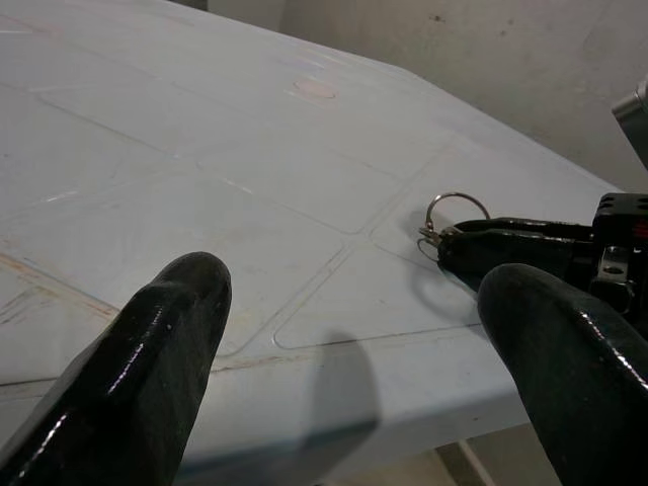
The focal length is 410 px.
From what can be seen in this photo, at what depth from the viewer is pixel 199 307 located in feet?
0.260

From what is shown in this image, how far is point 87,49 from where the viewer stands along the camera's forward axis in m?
0.336

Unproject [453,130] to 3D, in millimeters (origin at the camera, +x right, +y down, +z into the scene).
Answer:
(170, -151, 550)

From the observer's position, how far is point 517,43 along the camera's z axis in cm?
85.5

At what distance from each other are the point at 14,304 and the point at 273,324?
8.1 cm

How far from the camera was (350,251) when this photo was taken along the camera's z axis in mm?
209

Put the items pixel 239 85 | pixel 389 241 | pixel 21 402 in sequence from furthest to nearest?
pixel 239 85 → pixel 389 241 → pixel 21 402

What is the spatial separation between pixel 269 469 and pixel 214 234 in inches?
4.02

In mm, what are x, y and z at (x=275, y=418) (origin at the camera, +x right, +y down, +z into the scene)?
(-16, 53, 122)

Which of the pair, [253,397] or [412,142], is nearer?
[253,397]

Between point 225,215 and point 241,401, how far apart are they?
101 mm

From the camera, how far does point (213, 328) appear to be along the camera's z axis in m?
0.089

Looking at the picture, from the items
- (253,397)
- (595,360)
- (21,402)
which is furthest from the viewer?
(253,397)

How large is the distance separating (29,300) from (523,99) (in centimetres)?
94.7

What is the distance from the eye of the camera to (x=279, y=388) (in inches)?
5.13

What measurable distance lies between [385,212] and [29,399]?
201 millimetres

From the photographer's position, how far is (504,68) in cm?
86.7

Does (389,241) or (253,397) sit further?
(389,241)

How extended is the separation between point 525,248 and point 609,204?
0.046 meters

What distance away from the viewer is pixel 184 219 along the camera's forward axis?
18.6cm

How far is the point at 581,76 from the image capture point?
0.812 meters

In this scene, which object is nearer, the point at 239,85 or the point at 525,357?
the point at 525,357

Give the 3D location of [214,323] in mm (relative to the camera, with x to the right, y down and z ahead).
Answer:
(-25, 18, 89)
